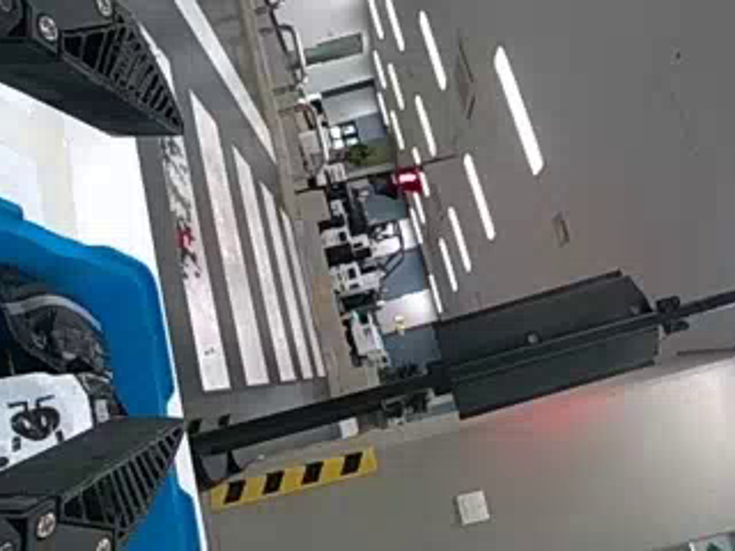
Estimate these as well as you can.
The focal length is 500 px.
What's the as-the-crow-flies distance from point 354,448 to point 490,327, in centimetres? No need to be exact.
around 108 cm
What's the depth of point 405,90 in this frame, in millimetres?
around 8017 mm
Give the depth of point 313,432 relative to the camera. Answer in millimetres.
around 4822 mm
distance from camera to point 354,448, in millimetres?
around 2421 mm
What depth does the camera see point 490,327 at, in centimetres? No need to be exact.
around 172 cm
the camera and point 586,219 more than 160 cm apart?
yep
